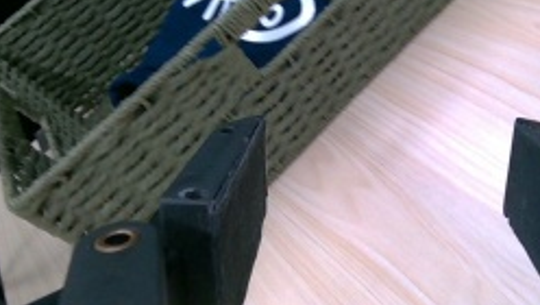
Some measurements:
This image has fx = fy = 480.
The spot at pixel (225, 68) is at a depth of 29 cm.
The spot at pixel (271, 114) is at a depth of 32 cm.
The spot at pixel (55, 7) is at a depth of 46 cm.
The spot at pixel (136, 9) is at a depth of 50 cm.
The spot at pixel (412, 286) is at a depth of 26 cm.
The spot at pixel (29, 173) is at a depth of 32 cm.
